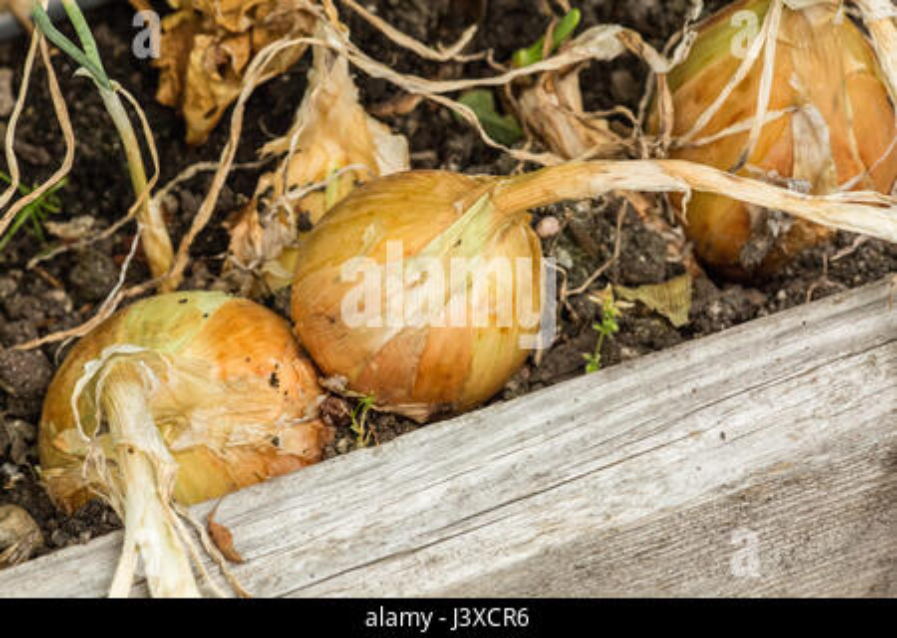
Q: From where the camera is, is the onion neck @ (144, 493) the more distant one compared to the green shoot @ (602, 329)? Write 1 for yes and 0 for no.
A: 0
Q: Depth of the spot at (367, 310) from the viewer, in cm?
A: 43.2cm
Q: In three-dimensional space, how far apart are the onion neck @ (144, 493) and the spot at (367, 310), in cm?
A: 7.6cm
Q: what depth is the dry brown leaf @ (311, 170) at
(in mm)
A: 491mm
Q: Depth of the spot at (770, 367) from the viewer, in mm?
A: 437mm
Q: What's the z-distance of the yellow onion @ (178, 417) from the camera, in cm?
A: 43.7cm
